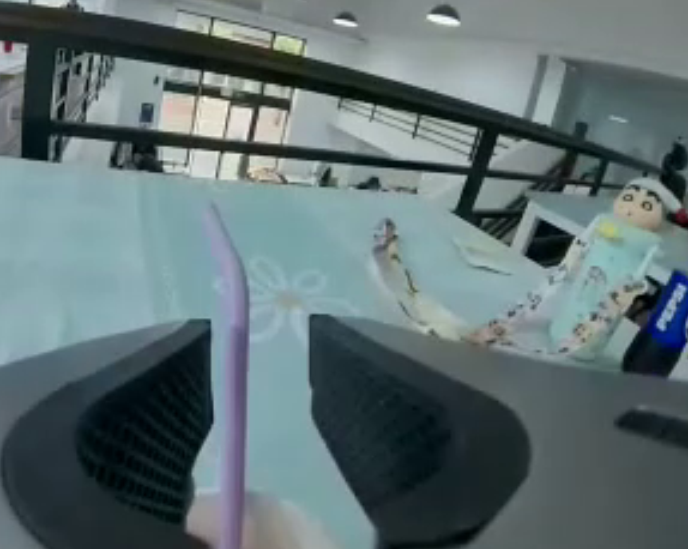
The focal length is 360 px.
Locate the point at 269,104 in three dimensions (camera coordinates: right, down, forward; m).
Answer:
(-1.545, -3.636, 7.087)

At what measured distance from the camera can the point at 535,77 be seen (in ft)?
16.707

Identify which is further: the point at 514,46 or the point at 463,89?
the point at 463,89

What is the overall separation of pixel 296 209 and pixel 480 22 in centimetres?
648.1

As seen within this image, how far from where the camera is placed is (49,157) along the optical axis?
0.585 meters

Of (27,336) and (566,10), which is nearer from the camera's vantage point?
(27,336)

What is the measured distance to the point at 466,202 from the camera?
134.1 cm

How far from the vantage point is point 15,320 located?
23.4 centimetres

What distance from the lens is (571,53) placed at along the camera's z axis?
170.46 inches

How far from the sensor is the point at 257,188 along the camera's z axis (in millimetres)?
676

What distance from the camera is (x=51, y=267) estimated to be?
0.297m

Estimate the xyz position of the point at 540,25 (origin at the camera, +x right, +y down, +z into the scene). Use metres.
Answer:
(3.238, -3.477, 4.486)

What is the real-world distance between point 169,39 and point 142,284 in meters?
0.536

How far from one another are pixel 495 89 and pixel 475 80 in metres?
0.415

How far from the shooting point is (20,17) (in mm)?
367

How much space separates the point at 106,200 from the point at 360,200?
1.700ft

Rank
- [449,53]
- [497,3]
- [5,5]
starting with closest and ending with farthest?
[5,5] → [497,3] → [449,53]
